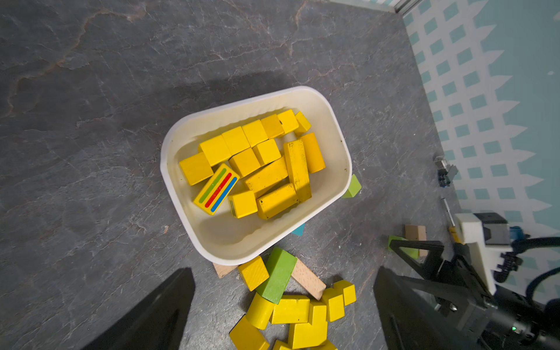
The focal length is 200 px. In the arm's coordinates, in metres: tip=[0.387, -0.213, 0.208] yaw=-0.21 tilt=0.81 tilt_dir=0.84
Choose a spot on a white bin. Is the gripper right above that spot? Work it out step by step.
White bin: pixel (230, 239)
Going straight down, the gripper lands at: (218, 239)
Gap right in the image ~ 0.017 m
Gap up in the image ~ -0.002 m
Image right, in the arm's axes = (cos(yaw), sin(yaw)) = (cos(-0.21), sin(-0.21)) = (0.978, -0.208)
Image up, in the arm's axes = (-sin(yaw), cos(yaw)) = (0.208, 0.978)
Move = gap right * image right + gap up * image up = 0.017 * (0.978, -0.208) + (-0.002) * (0.208, 0.978) = (0.016, -0.005) m
Target = tip + move = (0.387, -0.213) + (0.016, -0.005) = (0.403, -0.218) m
Distance to move = sqrt(0.016**2 + (-0.005)**2) = 0.017 m
Lined up (within 0.02 m)? 0.017 < 0.02, so yes
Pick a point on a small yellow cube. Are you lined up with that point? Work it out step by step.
Small yellow cube: pixel (195, 165)
Going straight down, the gripper lands at: (218, 239)
Gap right in the image ~ -0.035 m
Gap up in the image ~ 0.084 m
Image right, in the arm's axes = (cos(yaw), sin(yaw)) = (cos(-0.21), sin(-0.21)) = (0.978, -0.208)
Image up, in the arm's axes = (-sin(yaw), cos(yaw)) = (0.208, 0.978)
Move = gap right * image right + gap up * image up = -0.035 * (0.978, -0.208) + 0.084 * (0.208, 0.978) = (-0.017, 0.089) m
Target = tip + move = (0.387, -0.213) + (-0.017, 0.089) = (0.370, -0.124) m
Distance to move = sqrt((-0.017)**2 + 0.089**2) = 0.091 m
Lined up (within 0.02 m)? 0.091 >= 0.02, so no
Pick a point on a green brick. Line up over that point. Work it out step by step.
Green brick: pixel (281, 263)
Going straight down, the gripper lands at: (218, 239)
Gap right in the image ~ 0.083 m
Gap up in the image ~ -0.032 m
Image right, in the arm's axes = (cos(yaw), sin(yaw)) = (cos(-0.21), sin(-0.21)) = (0.978, -0.208)
Image up, in the arm's axes = (-sin(yaw), cos(yaw)) = (0.208, 0.978)
Move = gap right * image right + gap up * image up = 0.083 * (0.978, -0.208) + (-0.032) * (0.208, 0.978) = (0.075, -0.049) m
Target = tip + move = (0.387, -0.213) + (0.075, -0.049) = (0.462, -0.262) m
Distance to move = sqrt(0.075**2 + (-0.049)**2) = 0.090 m
Lined up before moving (within 0.02 m)? 0.090 >= 0.02, so no
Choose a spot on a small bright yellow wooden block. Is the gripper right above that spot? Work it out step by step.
Small bright yellow wooden block: pixel (214, 148)
Going straight down, the gripper lands at: (218, 239)
Gap right in the image ~ -0.014 m
Gap up in the image ~ 0.106 m
Image right, in the arm's axes = (cos(yaw), sin(yaw)) = (cos(-0.21), sin(-0.21)) = (0.978, -0.208)
Image up, in the arm's axes = (-sin(yaw), cos(yaw)) = (0.208, 0.978)
Move = gap right * image right + gap up * image up = -0.014 * (0.978, -0.208) + 0.106 * (0.208, 0.978) = (0.008, 0.107) m
Target = tip + move = (0.387, -0.213) + (0.008, 0.107) = (0.395, -0.106) m
Distance to move = sqrt(0.008**2 + 0.107**2) = 0.107 m
Lined up (within 0.02 m)? 0.107 >= 0.02, so no
